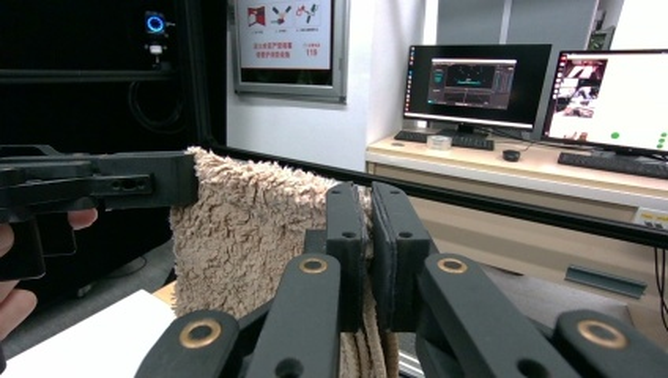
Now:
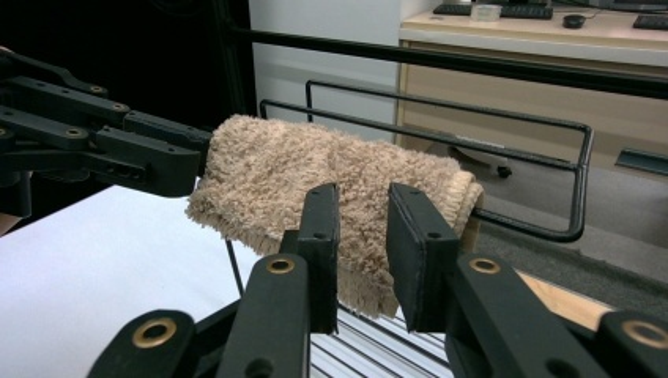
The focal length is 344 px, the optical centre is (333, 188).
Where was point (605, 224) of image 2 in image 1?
hidden
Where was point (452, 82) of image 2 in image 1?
[414, 199]
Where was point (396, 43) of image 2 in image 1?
[363, 165]
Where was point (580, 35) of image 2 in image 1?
[517, 168]
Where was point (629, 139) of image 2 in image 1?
[572, 257]
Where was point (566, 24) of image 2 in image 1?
[505, 157]
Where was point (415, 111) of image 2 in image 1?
hidden
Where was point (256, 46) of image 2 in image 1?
hidden
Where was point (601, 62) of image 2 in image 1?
[537, 191]
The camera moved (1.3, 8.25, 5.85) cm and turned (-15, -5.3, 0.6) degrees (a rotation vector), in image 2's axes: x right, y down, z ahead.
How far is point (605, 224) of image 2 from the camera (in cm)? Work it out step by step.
In image 1: hidden, so can't triangulate
Estimated depth ≈ 141.3 cm
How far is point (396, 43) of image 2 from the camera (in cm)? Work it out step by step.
In image 1: (363, 165)
Lens distortion: small
Without the rotation = (363, 165) rotated by (15, 5.3, -0.6) degrees = (397, 69)
Parallax in y = 69 - 43 = 26 px
Pixels from centre = 69 - 188 = -119 px
Depth = (focal length · move down - pixels from centre · move ahead) / parallax = (344 · 8.25 - (-119) · 5.85) / 26 = (2838 - (-696.15)) / 26 = 3534.15 / 26 = 135.9 cm
